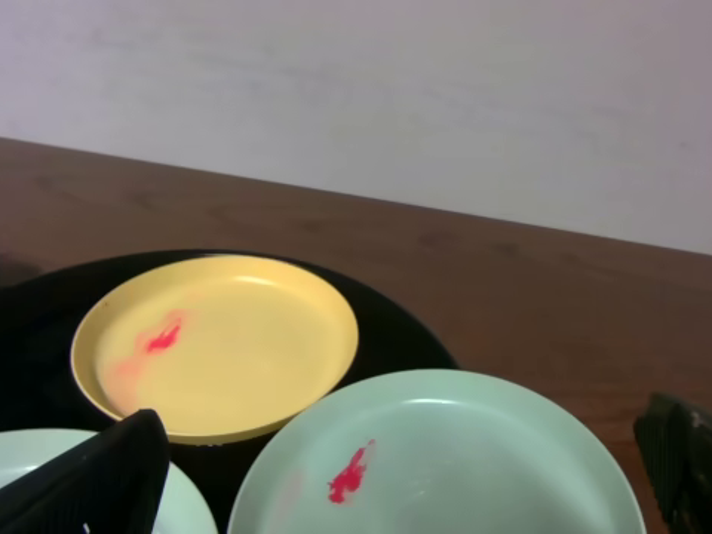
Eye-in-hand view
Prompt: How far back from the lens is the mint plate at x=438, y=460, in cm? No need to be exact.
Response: About 27 centimetres.

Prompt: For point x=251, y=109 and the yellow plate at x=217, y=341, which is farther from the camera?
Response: Point x=251, y=109.

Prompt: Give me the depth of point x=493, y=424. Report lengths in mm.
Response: About 283 millimetres.

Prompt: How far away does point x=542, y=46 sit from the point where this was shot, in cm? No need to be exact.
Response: About 50 centimetres.

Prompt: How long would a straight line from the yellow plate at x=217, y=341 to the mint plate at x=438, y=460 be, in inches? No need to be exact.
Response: About 7 inches.

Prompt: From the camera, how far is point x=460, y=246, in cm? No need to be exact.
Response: About 53 centimetres.

